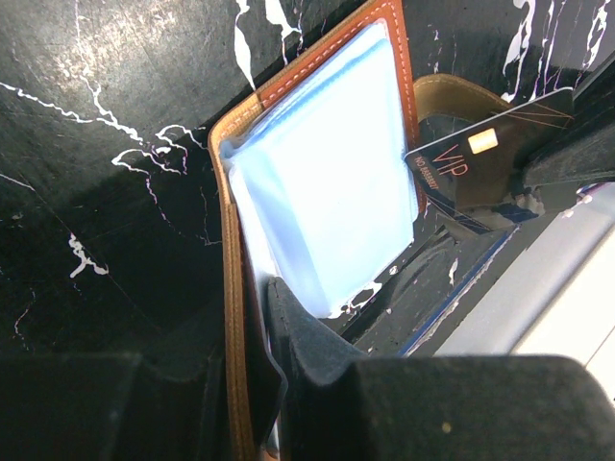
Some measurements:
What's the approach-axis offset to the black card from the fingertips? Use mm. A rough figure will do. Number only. 42
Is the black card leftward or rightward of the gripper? right
